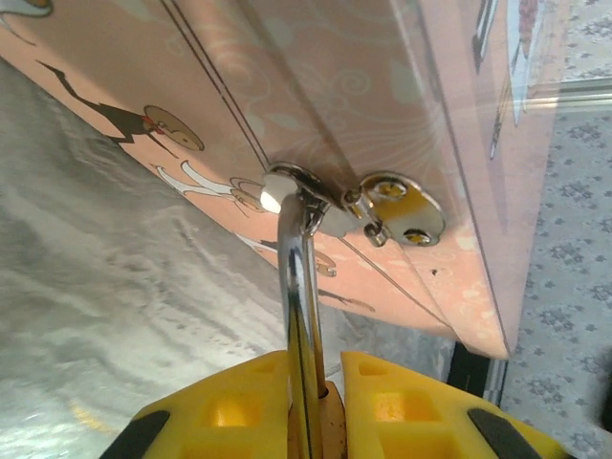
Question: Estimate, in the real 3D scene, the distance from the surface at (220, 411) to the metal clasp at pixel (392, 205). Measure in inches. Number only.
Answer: 2.0

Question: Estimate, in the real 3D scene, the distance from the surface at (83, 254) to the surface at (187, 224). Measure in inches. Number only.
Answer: 1.3

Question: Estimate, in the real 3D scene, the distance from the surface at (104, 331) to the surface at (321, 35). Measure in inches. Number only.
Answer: 3.9

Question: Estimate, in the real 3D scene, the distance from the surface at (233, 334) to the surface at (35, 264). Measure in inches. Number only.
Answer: 2.9

